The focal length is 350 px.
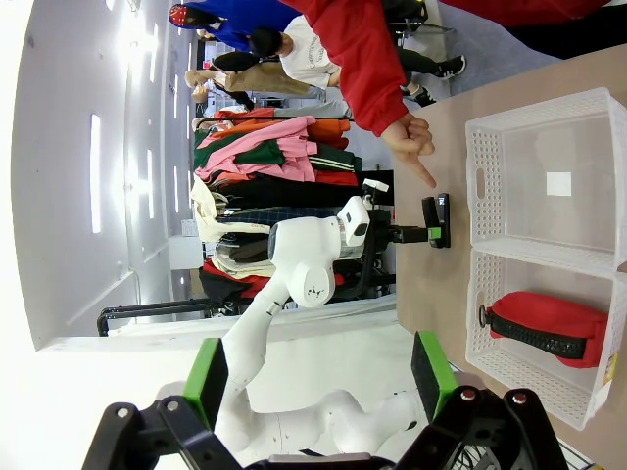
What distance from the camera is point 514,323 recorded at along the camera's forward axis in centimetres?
44.2

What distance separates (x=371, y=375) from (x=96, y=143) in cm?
318.7

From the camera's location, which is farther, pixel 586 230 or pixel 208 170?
pixel 208 170

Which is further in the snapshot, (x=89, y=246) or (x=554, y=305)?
(x=89, y=246)

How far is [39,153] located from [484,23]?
295.3cm

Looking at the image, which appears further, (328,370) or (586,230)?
(328,370)

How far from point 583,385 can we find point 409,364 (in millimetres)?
1785

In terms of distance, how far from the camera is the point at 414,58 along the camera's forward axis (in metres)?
1.740

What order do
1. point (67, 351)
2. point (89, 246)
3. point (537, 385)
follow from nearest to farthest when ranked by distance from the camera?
point (537, 385) < point (67, 351) < point (89, 246)

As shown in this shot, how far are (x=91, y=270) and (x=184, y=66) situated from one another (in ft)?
13.937

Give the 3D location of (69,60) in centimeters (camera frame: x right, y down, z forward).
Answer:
(-209.1, -153.8, 222.7)

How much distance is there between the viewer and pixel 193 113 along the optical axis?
5.602m

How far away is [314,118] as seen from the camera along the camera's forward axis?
1.863m

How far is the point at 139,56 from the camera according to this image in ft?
12.884

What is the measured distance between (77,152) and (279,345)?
95.94 inches

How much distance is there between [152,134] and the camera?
455.1 centimetres

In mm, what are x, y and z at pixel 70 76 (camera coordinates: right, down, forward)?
(-2081, -1394, 2284)

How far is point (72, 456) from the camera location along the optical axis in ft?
3.591

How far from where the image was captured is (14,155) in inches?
64.02

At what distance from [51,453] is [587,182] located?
2012 millimetres

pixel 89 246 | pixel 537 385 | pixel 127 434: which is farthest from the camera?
pixel 89 246

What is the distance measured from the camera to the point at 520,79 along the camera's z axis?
1.570 feet

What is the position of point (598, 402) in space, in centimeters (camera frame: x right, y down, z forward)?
(36.9, 21.1, 32.0)
